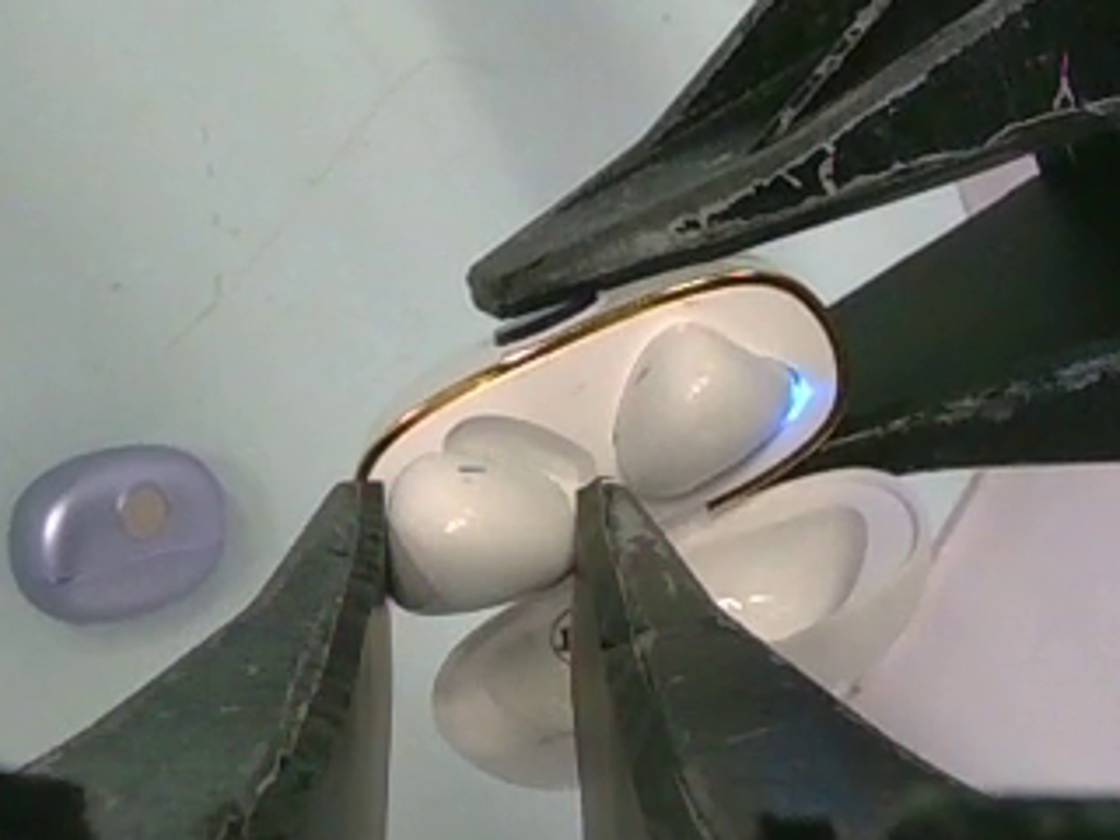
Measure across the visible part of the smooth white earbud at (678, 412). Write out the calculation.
True size ≈ 1.5 cm
Endpoints: (623, 385), (755, 451)
Size in the image = √((755 - 623)² + (451 - 385)²) = 148 px
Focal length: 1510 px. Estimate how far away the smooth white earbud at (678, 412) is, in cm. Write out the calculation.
Depth = focal length · true size / size in the image = 1510 · 1.5 / 148 = 15.3 cm
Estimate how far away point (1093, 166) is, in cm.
18.8
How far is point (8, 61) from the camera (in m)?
0.405
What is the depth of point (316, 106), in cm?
47.8
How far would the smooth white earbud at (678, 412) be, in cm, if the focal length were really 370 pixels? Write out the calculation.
Depth = focal length · true size / size in the image = 370 · 1.5 / 148 = 3.8 cm
